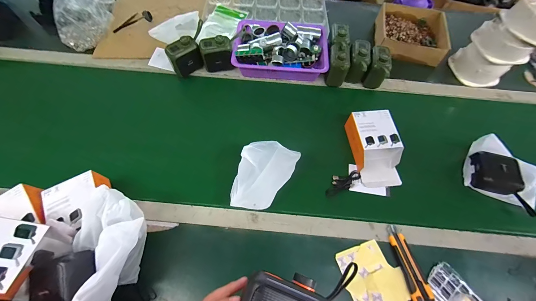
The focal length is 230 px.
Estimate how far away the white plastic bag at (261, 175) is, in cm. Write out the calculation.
Edge pixels: (273, 140), (255, 210)
Real span: about 16.5 cm
Span in the image = sqrt((273 - 255)^2 + (210 - 140)^2) = 72 px
Depth = focal length * real span / span in the image = 230 * 16.5 / 72 = 52.7 cm
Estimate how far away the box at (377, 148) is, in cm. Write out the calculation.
Edge pixels: (364, 111), (387, 187)
Real span: about 20.0 cm
Span in the image = sqrt((387 - 364)^2 + (187 - 111)^2) = 79 px
Depth = focal length * real span / span in the image = 230 * 20.0 / 79 = 58.2 cm
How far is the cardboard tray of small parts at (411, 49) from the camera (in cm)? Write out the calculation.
Edge pixels: (374, 34), (449, 35)
Real span: about 25.4 cm
Span in the image = sqrt((449 - 374)^2 + (35 - 34)^2) = 75 px
Depth = focal length * real span / span in the image = 230 * 25.4 / 75 = 77.9 cm
